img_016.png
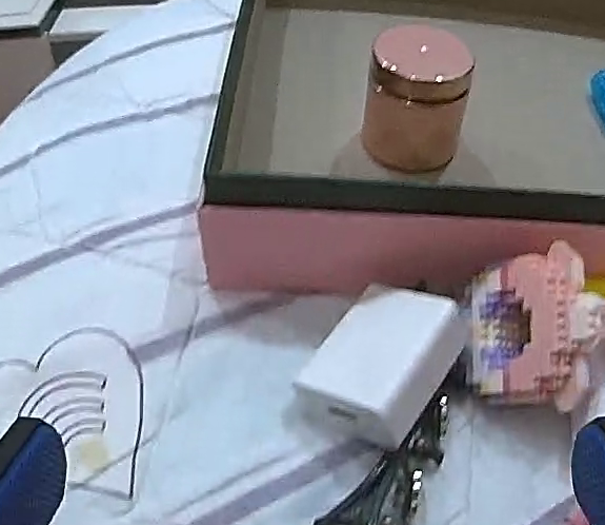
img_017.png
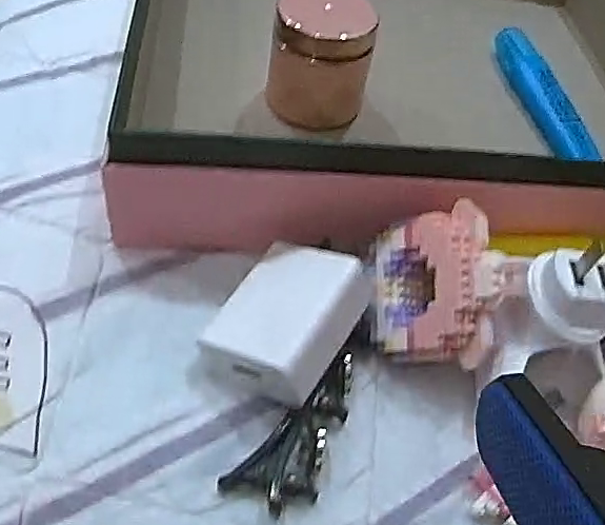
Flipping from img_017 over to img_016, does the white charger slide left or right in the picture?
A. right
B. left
A
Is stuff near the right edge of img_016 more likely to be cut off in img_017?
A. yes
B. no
B
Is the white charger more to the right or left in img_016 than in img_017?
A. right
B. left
A
